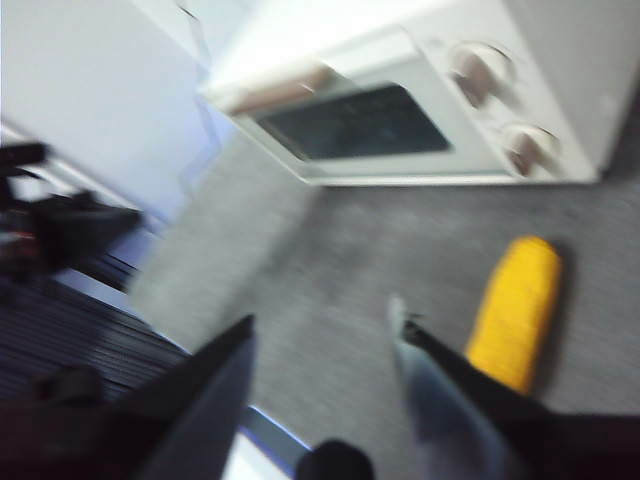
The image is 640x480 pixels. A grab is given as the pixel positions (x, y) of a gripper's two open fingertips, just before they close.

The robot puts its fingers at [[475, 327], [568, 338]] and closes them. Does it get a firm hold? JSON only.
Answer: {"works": true}

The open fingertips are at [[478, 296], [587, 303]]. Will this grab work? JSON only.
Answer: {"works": true}

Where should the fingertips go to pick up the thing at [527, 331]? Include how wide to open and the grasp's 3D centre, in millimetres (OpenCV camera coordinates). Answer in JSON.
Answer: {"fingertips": [[476, 303], [580, 329]], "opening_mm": 77, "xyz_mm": [143, 56, 330]}

